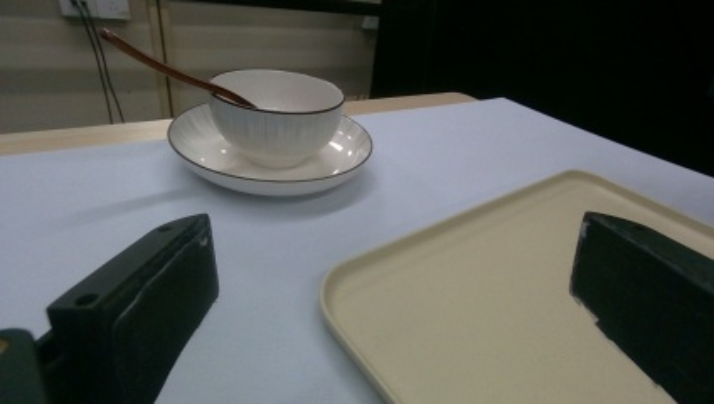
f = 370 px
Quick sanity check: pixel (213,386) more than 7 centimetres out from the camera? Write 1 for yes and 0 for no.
1
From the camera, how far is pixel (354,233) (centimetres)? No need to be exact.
Approximately 28 centimetres.
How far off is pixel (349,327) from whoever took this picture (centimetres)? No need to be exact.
Approximately 20 centimetres.
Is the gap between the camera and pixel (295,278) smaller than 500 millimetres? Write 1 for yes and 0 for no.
1
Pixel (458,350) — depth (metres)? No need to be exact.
Approximately 0.20 metres.
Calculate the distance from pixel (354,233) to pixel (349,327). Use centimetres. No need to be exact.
Approximately 9 centimetres.
